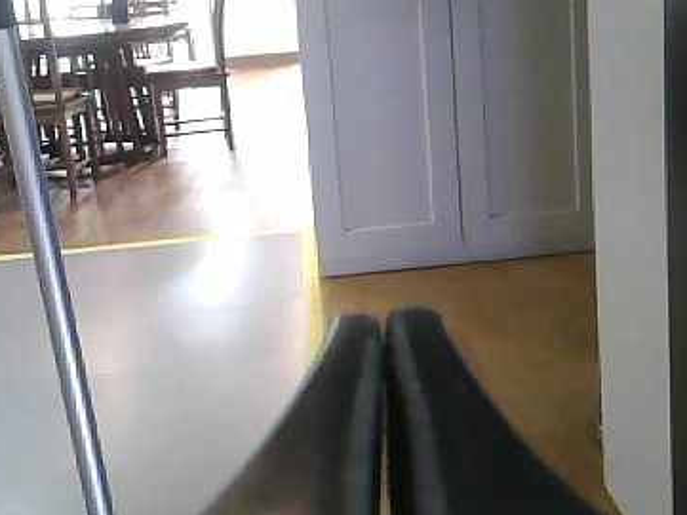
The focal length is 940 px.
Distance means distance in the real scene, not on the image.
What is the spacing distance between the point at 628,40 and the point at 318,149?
131.0 cm

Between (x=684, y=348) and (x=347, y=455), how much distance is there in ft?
3.85

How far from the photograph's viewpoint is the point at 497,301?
239.4cm

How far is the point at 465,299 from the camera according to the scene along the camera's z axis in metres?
2.43

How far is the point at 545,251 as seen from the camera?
2.63 meters

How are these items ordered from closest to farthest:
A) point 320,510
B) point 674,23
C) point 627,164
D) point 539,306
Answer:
1. point 320,510
2. point 674,23
3. point 627,164
4. point 539,306

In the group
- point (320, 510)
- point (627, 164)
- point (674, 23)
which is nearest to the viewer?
point (320, 510)

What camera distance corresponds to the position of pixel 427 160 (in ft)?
8.36

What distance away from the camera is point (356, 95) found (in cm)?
247.9

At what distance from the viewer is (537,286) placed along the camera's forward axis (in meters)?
2.46

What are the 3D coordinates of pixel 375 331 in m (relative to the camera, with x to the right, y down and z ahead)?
(0.004, 0.009, 0.114)

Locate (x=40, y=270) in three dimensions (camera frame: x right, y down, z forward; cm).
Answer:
(-26.2, 1.0, 84.1)

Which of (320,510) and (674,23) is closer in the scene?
(320,510)

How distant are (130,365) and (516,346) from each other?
0.95 metres

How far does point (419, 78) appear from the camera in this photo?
2.47 meters

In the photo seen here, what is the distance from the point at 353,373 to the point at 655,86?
1239mm

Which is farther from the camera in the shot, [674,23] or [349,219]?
[349,219]

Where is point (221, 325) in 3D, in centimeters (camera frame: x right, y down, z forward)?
(-31.5, 17.4, 250.8)

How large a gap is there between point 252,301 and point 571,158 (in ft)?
3.15

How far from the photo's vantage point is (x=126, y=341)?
2.53 metres

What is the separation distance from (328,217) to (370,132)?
0.870 feet

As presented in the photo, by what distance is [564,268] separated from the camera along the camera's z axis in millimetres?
2546

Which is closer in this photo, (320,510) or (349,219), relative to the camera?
(320,510)
